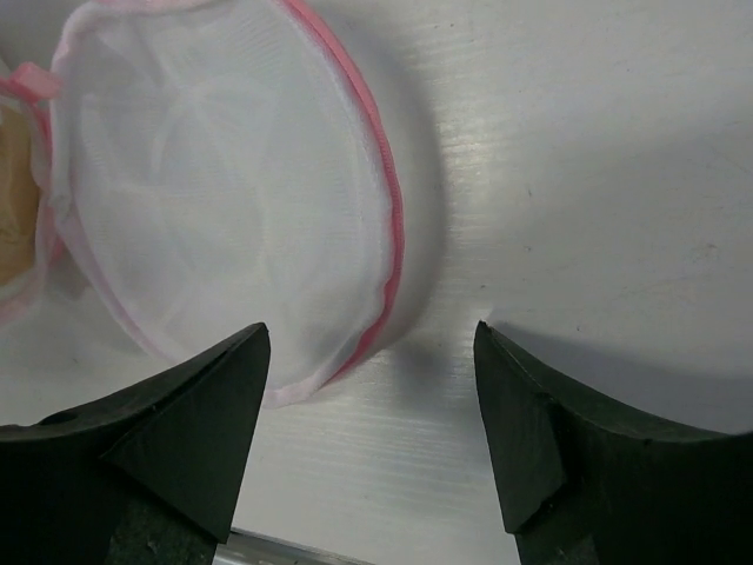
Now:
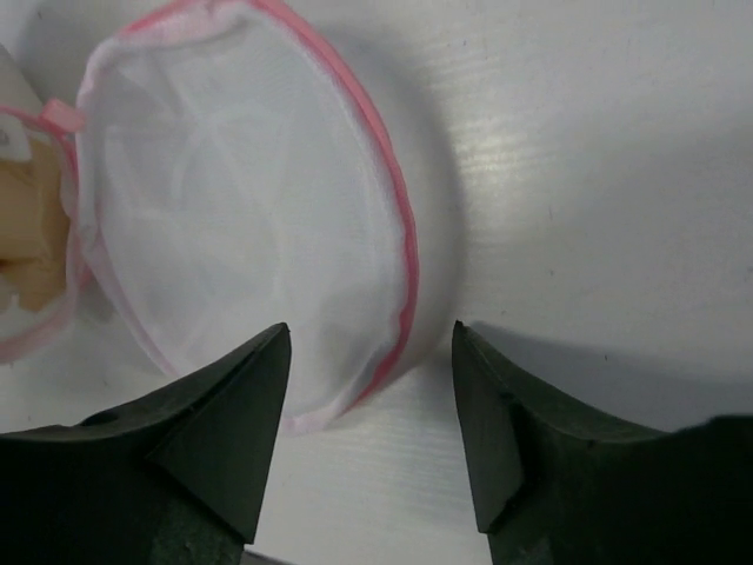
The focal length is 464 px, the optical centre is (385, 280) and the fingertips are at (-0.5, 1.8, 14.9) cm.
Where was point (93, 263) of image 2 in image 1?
[66, 234]
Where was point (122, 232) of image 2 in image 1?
[98, 204]
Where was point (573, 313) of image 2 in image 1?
[548, 288]
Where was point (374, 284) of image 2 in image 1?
[358, 259]
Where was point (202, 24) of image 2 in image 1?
out of view
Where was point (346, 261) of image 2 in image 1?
[331, 236]
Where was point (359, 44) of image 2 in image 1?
[348, 21]
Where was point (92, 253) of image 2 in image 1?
[65, 225]
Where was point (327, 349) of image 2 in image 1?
[310, 323]
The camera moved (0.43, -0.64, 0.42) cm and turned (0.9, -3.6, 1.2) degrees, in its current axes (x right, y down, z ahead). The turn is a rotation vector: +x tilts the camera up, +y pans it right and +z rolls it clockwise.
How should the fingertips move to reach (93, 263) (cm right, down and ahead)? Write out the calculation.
Match in image 1: (66, 234)
Lens distortion: small
Corrected for the turn = (66, 234) rotated by (-0.9, 3.6, -1.2) degrees = (107, 249)
Parallax in x = 107 − 93 = 14 px
Pixels from centre = 107 − 385 = -278 px
Depth = (focal length × move right − pixels from centre × move ahead) ÷ parallax = (464 × 0.43 − (-278) × 0.42) ÷ 14 = (199.52 − (-116.76)) ÷ 14 = 316.28 ÷ 14 = 22.6 cm
Right of the camera ≈ -14.4 cm
Down from the camera ≈ -0.8 cm
From the fingertips = (right, down, depth) − fingertips = (-14.4, -0.8, 22.6) − (-0.5, 1.8, 14.9) = (-13.9, -2.6, 7.7) cm
Between the fingers? no
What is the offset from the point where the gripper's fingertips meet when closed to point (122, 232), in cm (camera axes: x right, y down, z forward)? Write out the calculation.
Match in image 1: (98, 204)
Lens distortion: small
Corrected for the turn = (98, 204) rotated by (-0.9, 3.6, -1.2) degrees = (136, 220)
Parallax in x = 136 − 122 = 14 px
Pixels from centre = 136 − 385 = -249 px
Depth = (focal length × move right − pixels from centre × move ahead) ÷ parallax = (464 × 0.43 − (-249) × 0.42) ÷ 14 = (199.52 − (-104.58)) ÷ 14 = 304.1 ÷ 14 = 21.7 cm
Right of the camera = (x − centre x) × depth ÷ focal length = (122 − 385) × 21.7 ÷ 464 = -12.3 cm
Down from the camera = (y − centre y) × depth ÷ focal length = (232 − 280) × 21.7 ÷ 464 = -2.2 cm
From the fingertips = (right, down, depth) − fingertips = (-12.3, -2.2, 21.7) − (-0.5, 1.8, 14.9) = (-11.8, -4.0, 6.8) cm
Between the fingers? no
